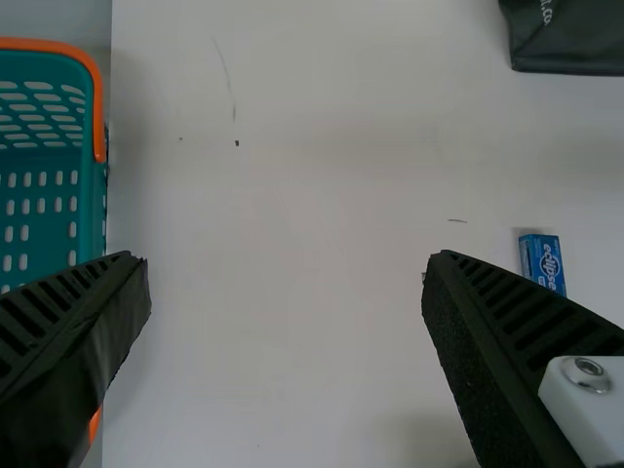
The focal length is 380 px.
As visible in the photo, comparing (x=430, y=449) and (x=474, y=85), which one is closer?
(x=430, y=449)

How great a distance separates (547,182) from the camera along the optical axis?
45.8 cm

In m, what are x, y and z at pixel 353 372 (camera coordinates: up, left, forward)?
(-0.143, -0.041, 0.373)

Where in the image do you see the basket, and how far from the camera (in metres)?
[94,205], 0.317 metres

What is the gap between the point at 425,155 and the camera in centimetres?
43.9

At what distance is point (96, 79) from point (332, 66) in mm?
249

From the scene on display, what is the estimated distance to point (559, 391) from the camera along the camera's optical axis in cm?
6.2

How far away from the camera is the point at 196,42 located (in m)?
0.423

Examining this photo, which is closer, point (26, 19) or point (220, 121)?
point (220, 121)

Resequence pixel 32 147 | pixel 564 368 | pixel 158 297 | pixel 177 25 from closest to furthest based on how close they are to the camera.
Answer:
pixel 564 368
pixel 158 297
pixel 177 25
pixel 32 147

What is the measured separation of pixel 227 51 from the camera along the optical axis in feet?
1.400

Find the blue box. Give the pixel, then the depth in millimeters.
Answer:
(543, 264), 411 millimeters

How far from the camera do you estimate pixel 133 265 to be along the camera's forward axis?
10.3 cm

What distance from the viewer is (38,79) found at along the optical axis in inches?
14.83

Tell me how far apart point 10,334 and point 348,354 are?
13.10 inches

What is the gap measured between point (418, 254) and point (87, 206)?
32.0cm

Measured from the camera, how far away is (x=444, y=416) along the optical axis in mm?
379

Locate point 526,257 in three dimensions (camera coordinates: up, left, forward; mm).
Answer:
(-33, -239, 419)

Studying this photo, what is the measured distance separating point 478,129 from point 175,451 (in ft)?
1.541
